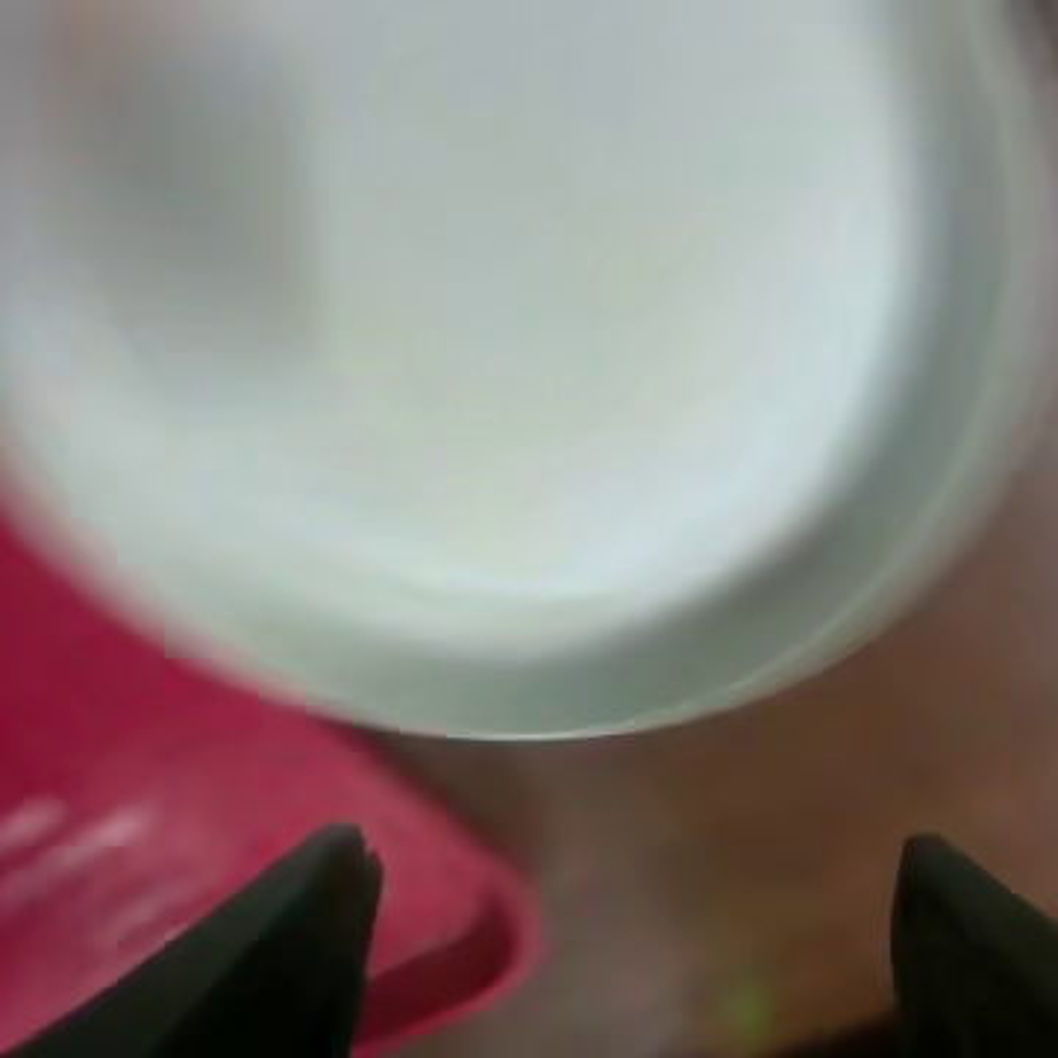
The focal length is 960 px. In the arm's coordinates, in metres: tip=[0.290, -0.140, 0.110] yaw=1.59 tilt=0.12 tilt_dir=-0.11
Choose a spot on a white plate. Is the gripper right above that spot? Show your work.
White plate: at (495, 395)
Spot straight below the gripper: (639, 396)
Offset right in the image ≈ -0.029 m
Offset up in the image ≈ 0.001 m
Image right, in the arm's axes = (cos(yaw), sin(yaw)) = (cos(1.59), sin(1.59)) = (-0.019, 1.000)
Image up, in the arm's axes = (-sin(yaw), cos(yaw)) = (-1.000, -0.019)
Move = offset right * image right + offset up * image up = -0.029 * (-0.019, 1.000) + 0.001 * (-1.000, -0.019) = (0.000, -0.029) m
Goal = tip + move = (0.290, -0.140) + (0.000, -0.029) = (0.290, -0.169) m
Length of the move = sqrt(0.000^2 + (-0.029)^2) = 0.029 m
Lined up (within 0.02 m)? 0.029 >= 0.02, so no
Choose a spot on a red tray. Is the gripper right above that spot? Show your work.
Red tray: at (142, 783)
Spot straight below the gripper: (639, 396)
Offset right in the image ≈ -0.135 m
Offset up in the image ≈ -0.116 m
Image right, in the arm's axes = (cos(yaw), sin(yaw)) = (cos(1.59), sin(1.59)) = (-0.019, 1.000)
Image up, in the arm's axes = (-sin(yaw), cos(yaw)) = (-1.000, -0.019)
Move = offset right * image right + offset up * image up = -0.135 * (-0.019, 1.000) + (-0.116) * (-1.000, -0.019) = (0.119, -0.133) m
Goal = tip + move = (0.290, -0.140) + (0.119, -0.133) = (0.409, -0.273) m
Length of the move = sqrt(0.119^2 + (-0.133)^2) = 0.178 m
Lined up (within 0.02 m)? 0.178 >= 0.02, so no
